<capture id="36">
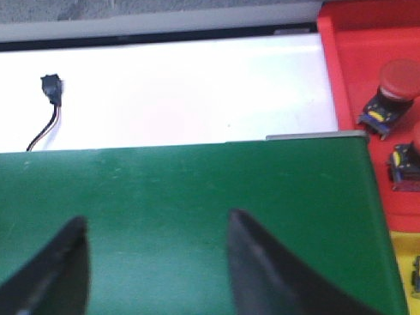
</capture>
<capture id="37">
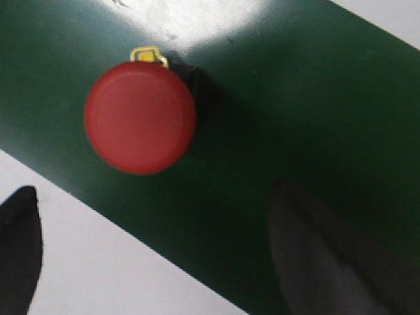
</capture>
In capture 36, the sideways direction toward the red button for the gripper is right.
